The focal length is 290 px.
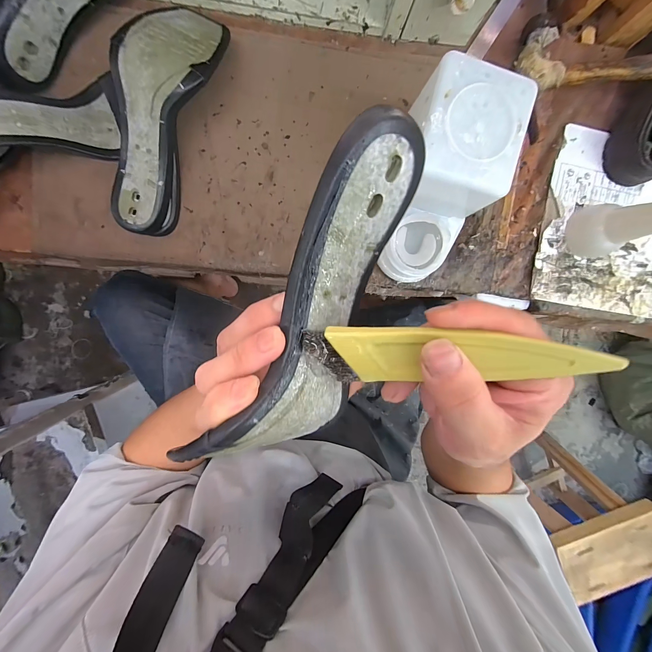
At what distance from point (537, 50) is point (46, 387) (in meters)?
1.530

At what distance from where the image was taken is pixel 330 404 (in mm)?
172

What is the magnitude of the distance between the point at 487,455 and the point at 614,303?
0.451 m

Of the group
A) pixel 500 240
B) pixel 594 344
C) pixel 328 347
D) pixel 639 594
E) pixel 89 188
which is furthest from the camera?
pixel 594 344

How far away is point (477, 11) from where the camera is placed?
1.062 feet

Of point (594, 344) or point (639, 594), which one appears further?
point (594, 344)

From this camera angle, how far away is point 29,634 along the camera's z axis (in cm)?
17.3

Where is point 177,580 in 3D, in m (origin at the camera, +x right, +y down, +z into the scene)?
(-0.098, 0.167, 0.188)

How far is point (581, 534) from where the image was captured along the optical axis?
789mm

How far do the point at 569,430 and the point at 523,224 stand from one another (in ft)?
3.986

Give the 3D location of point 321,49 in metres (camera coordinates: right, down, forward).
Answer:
(-0.006, -0.339, 0.350)

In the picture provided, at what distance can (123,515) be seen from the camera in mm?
238

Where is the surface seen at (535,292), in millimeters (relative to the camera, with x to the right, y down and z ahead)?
(294, -46, 401)

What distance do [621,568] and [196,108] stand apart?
134.3 centimetres

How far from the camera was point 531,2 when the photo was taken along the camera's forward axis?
0.366 m

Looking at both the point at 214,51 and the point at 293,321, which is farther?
the point at 214,51

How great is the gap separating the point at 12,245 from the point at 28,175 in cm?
8.4

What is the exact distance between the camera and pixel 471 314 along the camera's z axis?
129 millimetres

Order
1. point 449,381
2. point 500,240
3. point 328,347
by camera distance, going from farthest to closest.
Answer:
1. point 500,240
2. point 328,347
3. point 449,381

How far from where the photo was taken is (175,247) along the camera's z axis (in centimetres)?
36.2

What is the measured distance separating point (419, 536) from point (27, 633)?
0.882ft

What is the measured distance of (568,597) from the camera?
0.253m

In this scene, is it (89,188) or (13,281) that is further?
(13,281)
